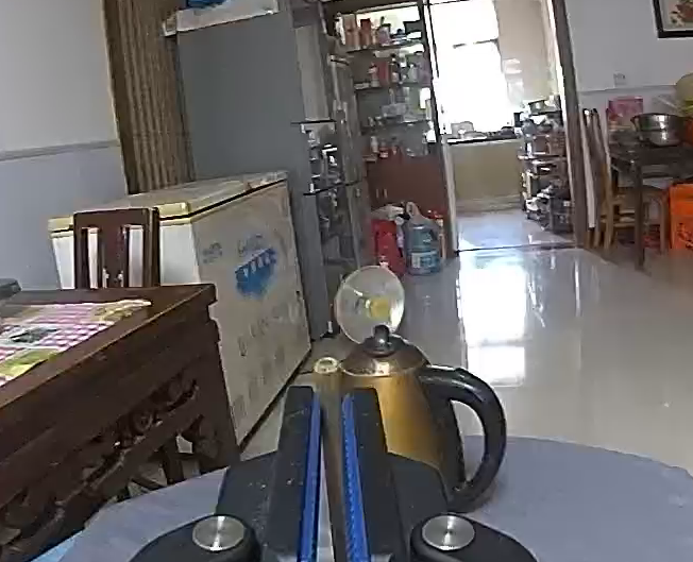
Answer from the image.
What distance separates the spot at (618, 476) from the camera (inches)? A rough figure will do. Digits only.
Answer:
30
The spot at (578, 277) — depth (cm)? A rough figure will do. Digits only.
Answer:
384
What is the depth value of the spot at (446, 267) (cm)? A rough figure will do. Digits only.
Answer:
447
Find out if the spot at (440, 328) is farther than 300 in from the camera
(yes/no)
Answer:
no
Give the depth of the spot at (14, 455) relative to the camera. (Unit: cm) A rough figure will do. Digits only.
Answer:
70
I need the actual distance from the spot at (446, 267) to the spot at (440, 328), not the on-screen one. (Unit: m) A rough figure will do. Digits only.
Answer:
1.23
